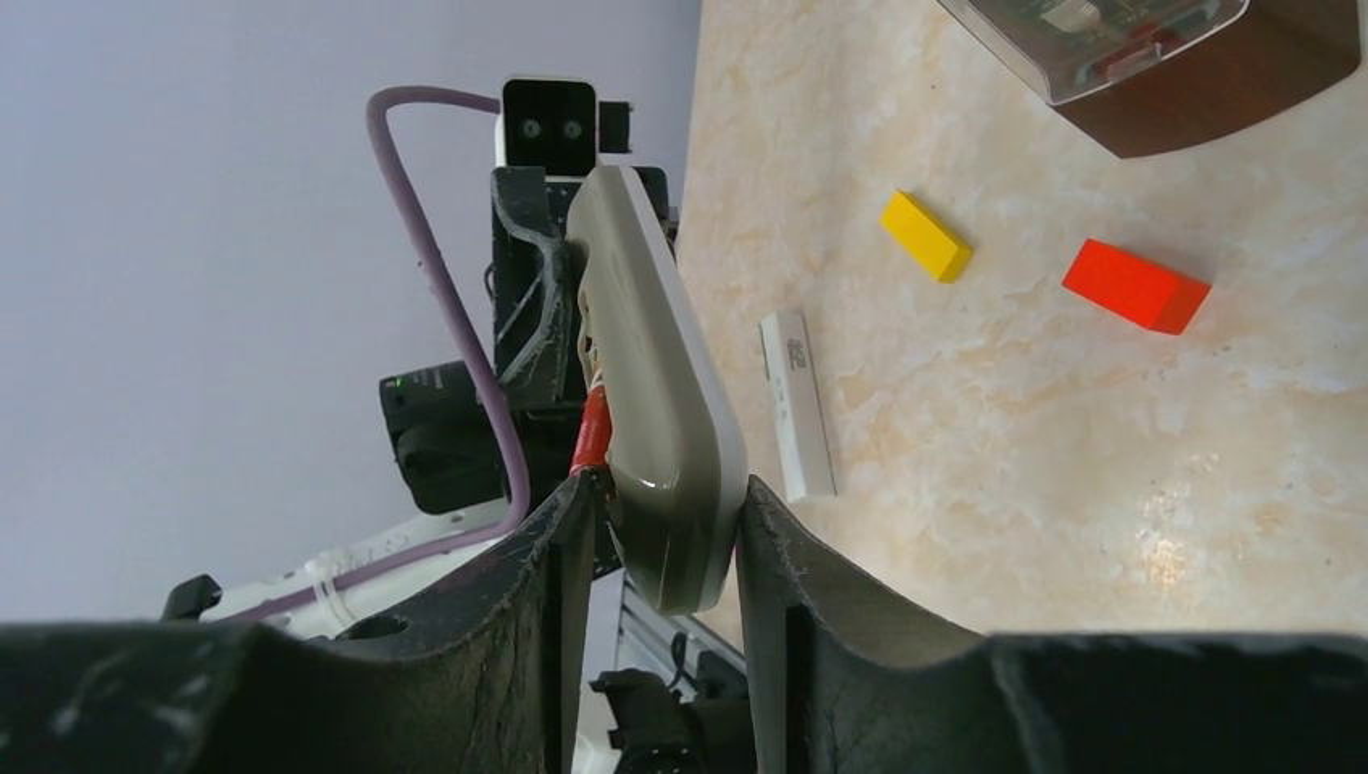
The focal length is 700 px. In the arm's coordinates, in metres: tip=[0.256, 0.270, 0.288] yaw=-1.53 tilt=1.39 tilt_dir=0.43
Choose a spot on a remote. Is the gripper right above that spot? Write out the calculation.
Remote: pixel (654, 371)
Spot straight below the gripper: (1305, 531)
Error right in the image: about 0.018 m (measured in the arm's xy plane; from this camera angle, the point appears left of the landing spot)
Error up in the image: about 0.019 m
Image right, in the arm's axes = (cos(yaw), sin(yaw)) = (cos(-1.53), sin(-1.53)) = (0.041, -0.999)
Image up, in the arm's axes = (-sin(yaw), cos(yaw)) = (0.999, 0.041)
Move = error right * image right + error up * image up = 0.018 * (0.041, -0.999) + 0.019 * (0.999, 0.041) = (0.020, -0.017) m
Goal = tip + move = (0.256, 0.270) + (0.020, -0.017) = (0.276, 0.253) m
Distance to move = sqrt(0.020^2 + (-0.017)^2) = 0.026 m
Lined up (within 0.02 m)? 0.026 >= 0.02, so no
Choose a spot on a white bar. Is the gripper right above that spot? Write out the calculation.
White bar: pixel (797, 403)
Spot straight below the gripper: (1305, 531)
Error right in the image: about -0.290 m
Error up in the image: about 0.115 m
Image right, in the arm's axes = (cos(yaw), sin(yaw)) = (cos(-1.53), sin(-1.53)) = (0.041, -0.999)
Image up, in the arm's axes = (-sin(yaw), cos(yaw)) = (0.999, 0.041)
Move = error right * image right + error up * image up = -0.290 * (0.041, -0.999) + 0.115 * (0.999, 0.041) = (0.103, 0.294) m
Goal = tip + move = (0.256, 0.270) + (0.103, 0.294) = (0.359, 0.564) m
Distance to move = sqrt(0.103^2 + 0.294^2) = 0.312 m
Lined up (within 0.02 m)? 0.312 >= 0.02, so no
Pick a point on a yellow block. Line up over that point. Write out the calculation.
Yellow block: pixel (925, 234)
Spot straight below the gripper: (1305, 531)
Error right in the image: about -0.152 m
Error up in the image: about 0.194 m
Image right, in the arm's axes = (cos(yaw), sin(yaw)) = (cos(-1.53), sin(-1.53)) = (0.041, -0.999)
Image up, in the arm's axes = (-sin(yaw), cos(yaw)) = (0.999, 0.041)
Move = error right * image right + error up * image up = -0.152 * (0.041, -0.999) + 0.194 * (0.999, 0.041) = (0.188, 0.160) m
Goal = tip + move = (0.256, 0.270) + (0.188, 0.160) = (0.444, 0.430) m
Distance to move = sqrt(0.188^2 + 0.160^2) = 0.247 m
Lined up before the move (within 0.02 m)? 0.247 >= 0.02, so no
